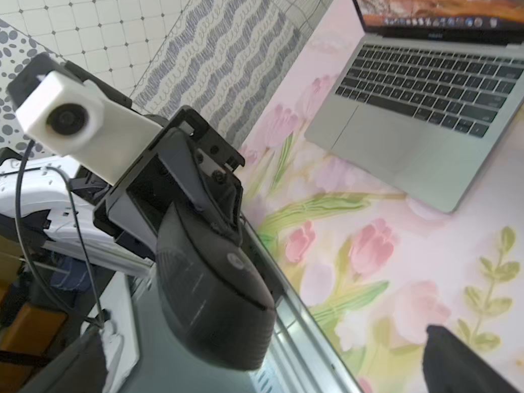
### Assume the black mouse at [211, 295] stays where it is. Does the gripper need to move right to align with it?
nope

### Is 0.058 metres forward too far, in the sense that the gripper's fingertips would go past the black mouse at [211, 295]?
yep

